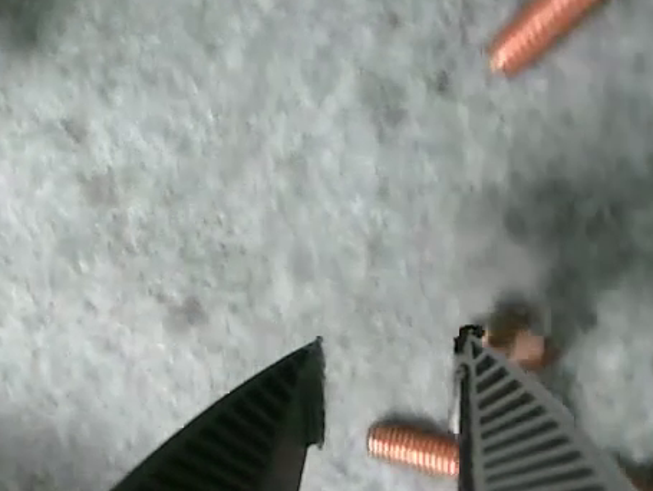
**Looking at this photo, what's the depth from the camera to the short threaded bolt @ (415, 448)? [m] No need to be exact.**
about 0.15 metres

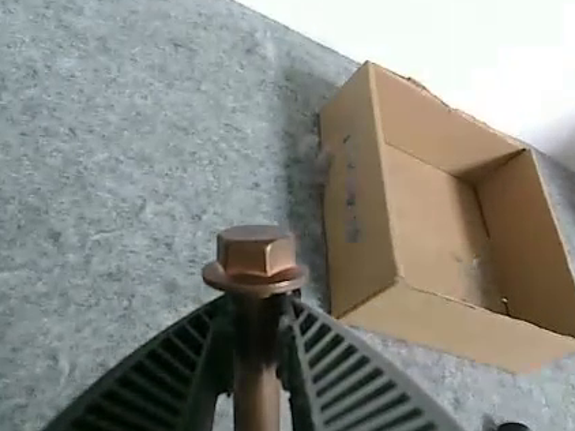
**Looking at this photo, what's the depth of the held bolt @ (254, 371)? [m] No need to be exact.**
about 0.12 metres

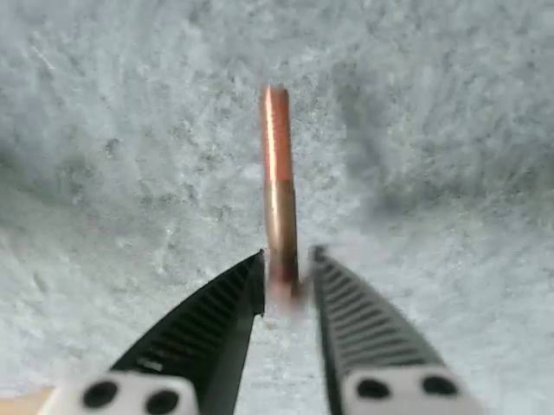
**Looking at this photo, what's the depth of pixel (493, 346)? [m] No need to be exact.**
about 0.23 metres

